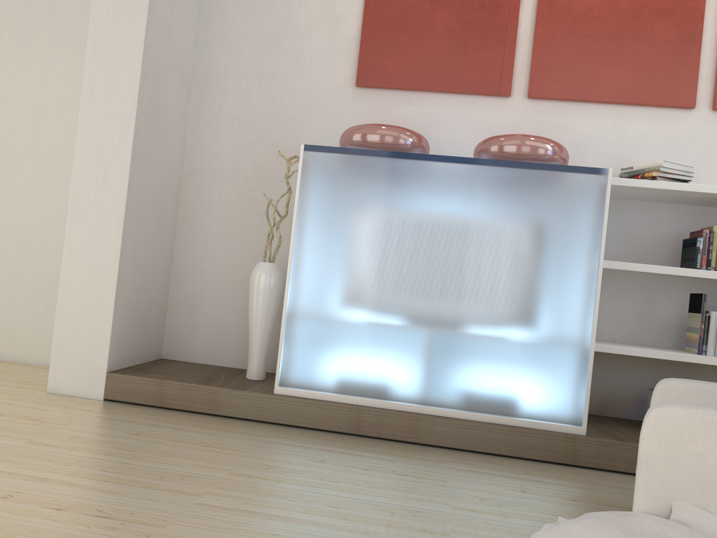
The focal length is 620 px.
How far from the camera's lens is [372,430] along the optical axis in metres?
3.33

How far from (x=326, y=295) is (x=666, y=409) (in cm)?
193

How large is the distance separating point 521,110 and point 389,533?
284 cm

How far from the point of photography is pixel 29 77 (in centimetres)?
445

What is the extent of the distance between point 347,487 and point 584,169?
201 centimetres

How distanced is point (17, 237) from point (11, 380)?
113 cm

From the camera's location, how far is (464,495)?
257 cm

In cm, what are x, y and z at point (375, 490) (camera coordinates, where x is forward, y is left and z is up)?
(251, -7, -90)

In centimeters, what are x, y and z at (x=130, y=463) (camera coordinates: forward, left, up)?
(252, 93, -79)

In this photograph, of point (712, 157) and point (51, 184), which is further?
point (51, 184)

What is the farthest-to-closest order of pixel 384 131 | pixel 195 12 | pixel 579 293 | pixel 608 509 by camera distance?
1. pixel 195 12
2. pixel 384 131
3. pixel 579 293
4. pixel 608 509

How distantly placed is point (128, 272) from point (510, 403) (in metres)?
2.30

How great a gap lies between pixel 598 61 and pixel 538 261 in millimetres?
1506

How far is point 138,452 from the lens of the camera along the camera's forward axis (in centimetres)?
268

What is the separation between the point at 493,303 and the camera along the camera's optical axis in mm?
3296

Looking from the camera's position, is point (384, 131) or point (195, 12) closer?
point (384, 131)

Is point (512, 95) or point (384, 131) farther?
point (512, 95)

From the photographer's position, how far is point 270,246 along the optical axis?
3885 mm

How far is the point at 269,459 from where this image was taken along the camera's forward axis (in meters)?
2.78

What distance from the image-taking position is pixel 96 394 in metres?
3.54

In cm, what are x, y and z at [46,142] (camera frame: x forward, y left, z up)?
(441, 222, 90)

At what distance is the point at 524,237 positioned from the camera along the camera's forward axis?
3.29 meters

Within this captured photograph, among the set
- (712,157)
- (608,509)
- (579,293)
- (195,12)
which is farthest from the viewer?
(195,12)
